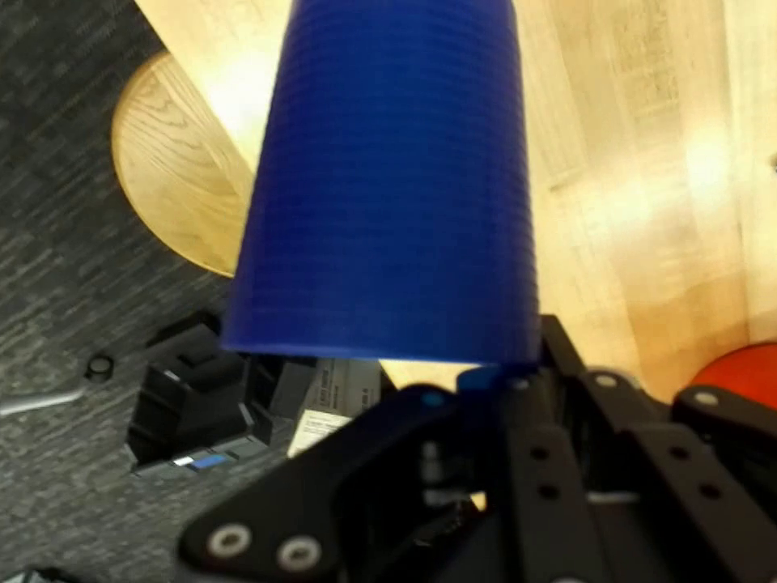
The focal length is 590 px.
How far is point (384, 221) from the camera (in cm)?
11.9
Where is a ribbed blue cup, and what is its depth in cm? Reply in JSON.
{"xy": [385, 270], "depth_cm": 11.7}
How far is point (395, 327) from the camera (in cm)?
11.5
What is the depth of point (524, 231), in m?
0.141
